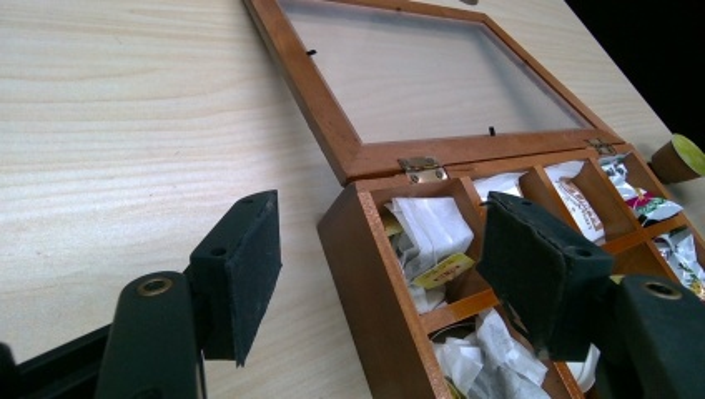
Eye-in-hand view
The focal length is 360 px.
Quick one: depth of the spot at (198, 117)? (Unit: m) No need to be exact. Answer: Somewhere near 0.20 meters.
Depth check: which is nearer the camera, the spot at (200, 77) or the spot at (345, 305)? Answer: The spot at (345, 305), by the look of it.
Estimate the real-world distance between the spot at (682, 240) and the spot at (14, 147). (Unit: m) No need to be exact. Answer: roughly 0.39 meters
